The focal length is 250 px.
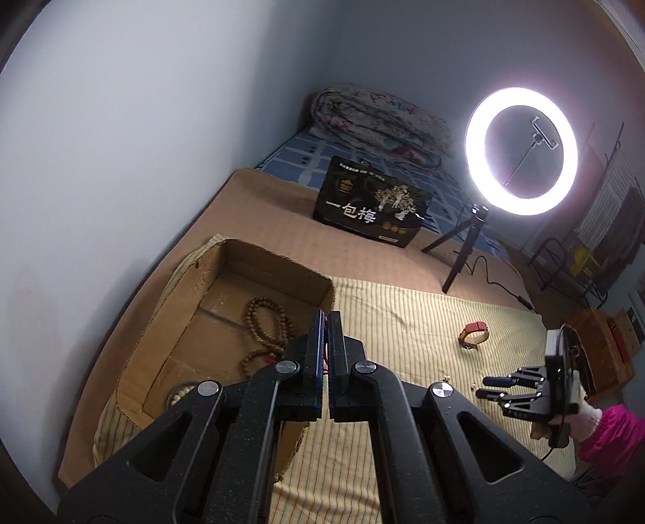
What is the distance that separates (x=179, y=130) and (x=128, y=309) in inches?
10.37

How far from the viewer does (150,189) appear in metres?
0.27

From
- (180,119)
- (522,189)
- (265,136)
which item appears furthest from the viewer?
(265,136)

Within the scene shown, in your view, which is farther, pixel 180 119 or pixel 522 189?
pixel 522 189

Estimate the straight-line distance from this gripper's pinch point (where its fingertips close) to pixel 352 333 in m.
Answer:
0.24

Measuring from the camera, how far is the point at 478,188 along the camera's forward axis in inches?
16.14

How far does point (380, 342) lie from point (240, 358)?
0.665ft

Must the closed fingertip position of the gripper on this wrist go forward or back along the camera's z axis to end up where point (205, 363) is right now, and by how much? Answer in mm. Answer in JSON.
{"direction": "forward", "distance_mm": 115}

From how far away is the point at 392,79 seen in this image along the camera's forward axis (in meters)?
1.15

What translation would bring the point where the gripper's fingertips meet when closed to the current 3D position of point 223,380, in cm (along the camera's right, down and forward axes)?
(-11.3, 10.8, 10.8)

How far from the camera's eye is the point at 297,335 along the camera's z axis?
1.011 ft

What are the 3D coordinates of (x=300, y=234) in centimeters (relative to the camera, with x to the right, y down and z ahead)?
(-4.5, -3.9, 48.5)

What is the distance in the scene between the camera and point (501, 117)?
31.2 centimetres

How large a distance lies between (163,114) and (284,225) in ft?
1.02

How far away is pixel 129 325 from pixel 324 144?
102.5cm

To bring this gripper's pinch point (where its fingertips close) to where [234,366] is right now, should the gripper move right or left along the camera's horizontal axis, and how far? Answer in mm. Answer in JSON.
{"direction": "left", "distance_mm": 103}

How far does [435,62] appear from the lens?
3.458 ft

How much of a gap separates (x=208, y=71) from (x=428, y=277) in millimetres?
579

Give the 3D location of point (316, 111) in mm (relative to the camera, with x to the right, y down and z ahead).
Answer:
(-32, -651, 996)

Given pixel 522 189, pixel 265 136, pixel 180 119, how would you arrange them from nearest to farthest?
pixel 180 119, pixel 522 189, pixel 265 136

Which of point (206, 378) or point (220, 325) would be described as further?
point (220, 325)

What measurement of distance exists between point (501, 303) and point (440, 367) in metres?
0.35

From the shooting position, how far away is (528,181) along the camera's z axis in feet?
1.15

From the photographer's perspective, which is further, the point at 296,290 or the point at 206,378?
the point at 296,290

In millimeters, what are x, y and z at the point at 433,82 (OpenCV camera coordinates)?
(671, -1043, 1135)

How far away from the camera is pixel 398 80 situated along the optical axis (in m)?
1.15

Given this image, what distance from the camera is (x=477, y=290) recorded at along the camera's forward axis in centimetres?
53.6
